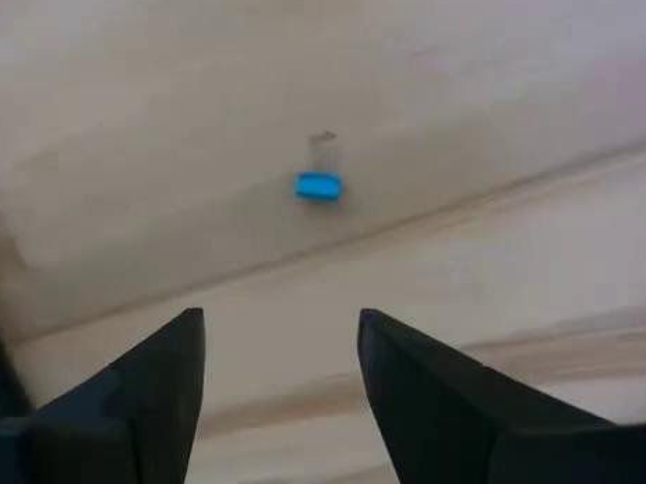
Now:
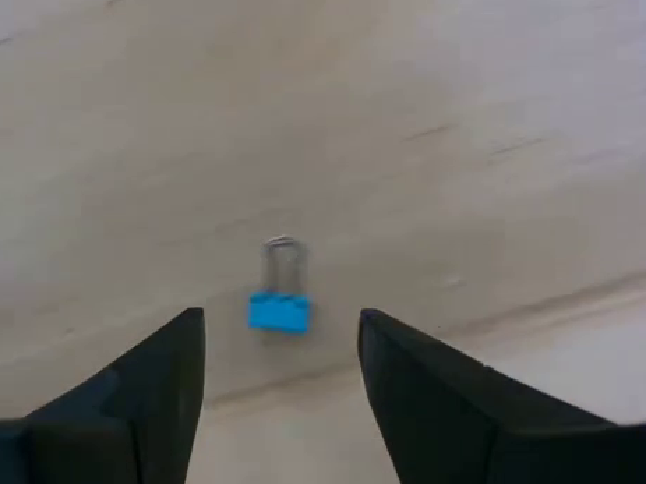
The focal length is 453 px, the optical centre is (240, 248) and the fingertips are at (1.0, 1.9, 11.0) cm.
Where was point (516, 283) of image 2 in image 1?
[507, 162]
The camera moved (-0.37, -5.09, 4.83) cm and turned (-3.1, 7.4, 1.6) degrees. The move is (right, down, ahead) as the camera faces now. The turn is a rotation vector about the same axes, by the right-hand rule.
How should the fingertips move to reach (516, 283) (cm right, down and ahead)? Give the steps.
Same point in image 1: (507, 162)
Lens distortion: small
Without the rotation = (507, 162) rotated by (3.1, -7.4, -1.6) degrees = (433, 136)
Shift in y = 136 - 283 = -147 px
Pixels from centre = 136 - 248 = -112 px
Depth = (focal length * move down - pixels from centre * move ahead) / shift = (453 * (-5.09) - (-112) * 4.83) / (-147) = (-2305.77 - (-540.96)) / (-147) = -1764.81 / (-147) = 12.0 cm
Right of the camera = (x - centre x) * depth / focal length = (516 - 240) * 12.0 / 453 = 7.3 cm
Down from the camera = (y - centre y) * depth / focal length = (283 - 248) * 12.0 / 453 = 0.9 cm
From the fingertips = (right, down, depth) - fingertips = (7.3, 0.9, 12.0) - (1.0, 1.9, 11.0) = (6.3, -1.0, 1.0) cm
Between the fingers? no
